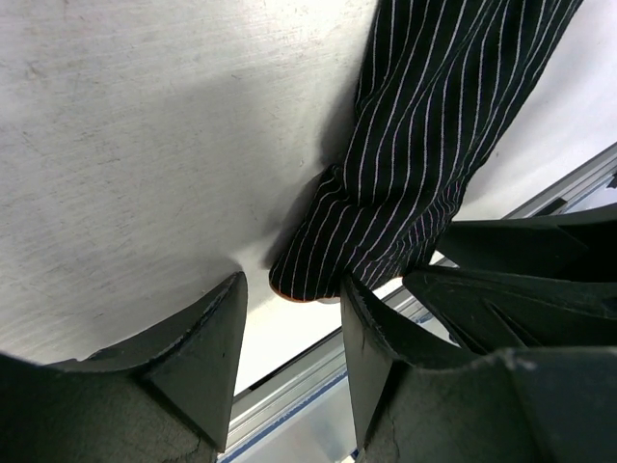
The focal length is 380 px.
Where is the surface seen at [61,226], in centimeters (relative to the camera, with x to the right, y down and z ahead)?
(-6.0, -0.2, 9.1)

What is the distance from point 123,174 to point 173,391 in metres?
0.054

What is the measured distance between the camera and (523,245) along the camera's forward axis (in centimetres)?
19.7

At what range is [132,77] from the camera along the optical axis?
80mm

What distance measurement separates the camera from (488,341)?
16.8 cm

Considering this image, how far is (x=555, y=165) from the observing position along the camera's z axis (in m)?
0.324

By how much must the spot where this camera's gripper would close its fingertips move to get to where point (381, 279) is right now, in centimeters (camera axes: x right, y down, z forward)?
(3.7, 0.2, 1.4)

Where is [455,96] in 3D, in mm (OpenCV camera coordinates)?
(49, -46, 124)

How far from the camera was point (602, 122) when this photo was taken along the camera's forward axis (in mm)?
329

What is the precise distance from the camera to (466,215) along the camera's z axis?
0.866 feet

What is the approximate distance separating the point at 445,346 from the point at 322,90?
80mm

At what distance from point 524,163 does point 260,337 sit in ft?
0.729

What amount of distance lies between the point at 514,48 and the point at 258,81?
0.081 metres

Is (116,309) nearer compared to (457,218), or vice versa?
(116,309)

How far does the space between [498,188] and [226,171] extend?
0.227 metres

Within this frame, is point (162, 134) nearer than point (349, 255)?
Yes

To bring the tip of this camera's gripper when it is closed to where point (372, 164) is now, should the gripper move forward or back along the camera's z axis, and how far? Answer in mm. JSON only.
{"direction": "back", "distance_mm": 22}

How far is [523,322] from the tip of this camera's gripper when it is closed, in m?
0.097

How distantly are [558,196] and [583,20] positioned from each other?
0.856 feet

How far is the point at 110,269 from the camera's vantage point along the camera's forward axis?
0.109m

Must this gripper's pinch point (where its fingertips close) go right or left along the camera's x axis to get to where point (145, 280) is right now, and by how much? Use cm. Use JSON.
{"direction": "left", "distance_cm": 4.6}

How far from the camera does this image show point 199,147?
101 mm

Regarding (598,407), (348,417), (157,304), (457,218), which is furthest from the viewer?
(348,417)

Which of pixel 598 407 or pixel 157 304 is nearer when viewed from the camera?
pixel 598 407

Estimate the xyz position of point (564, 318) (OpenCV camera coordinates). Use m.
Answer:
(0.101, 0.032, 0.146)

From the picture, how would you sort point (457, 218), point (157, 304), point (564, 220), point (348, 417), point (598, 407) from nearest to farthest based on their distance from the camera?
1. point (598, 407)
2. point (157, 304)
3. point (564, 220)
4. point (457, 218)
5. point (348, 417)

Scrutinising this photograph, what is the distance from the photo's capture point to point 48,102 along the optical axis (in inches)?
2.91
